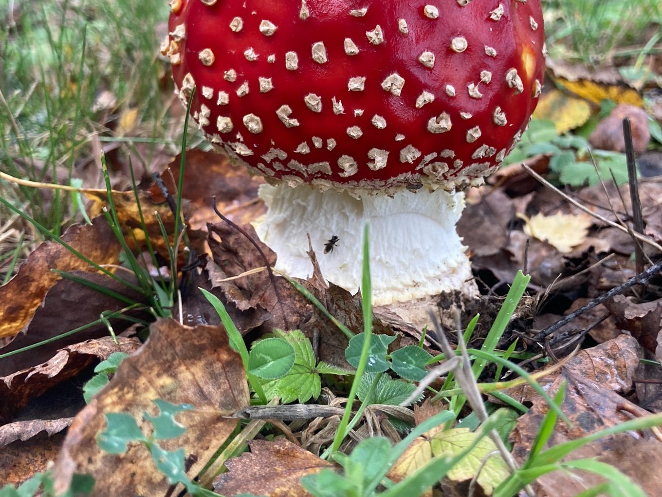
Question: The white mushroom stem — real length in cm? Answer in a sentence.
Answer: The overall length of the white mushroom stem works out to 5.1 centimeters.

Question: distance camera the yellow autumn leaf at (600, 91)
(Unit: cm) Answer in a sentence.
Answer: In camera coordinates, the yellow autumn leaf at (600, 91) has a depth of 29.2 centimeters.

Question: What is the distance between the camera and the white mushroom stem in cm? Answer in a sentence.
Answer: In camera coordinates, the white mushroom stem has a depth of 21.4 centimeters.

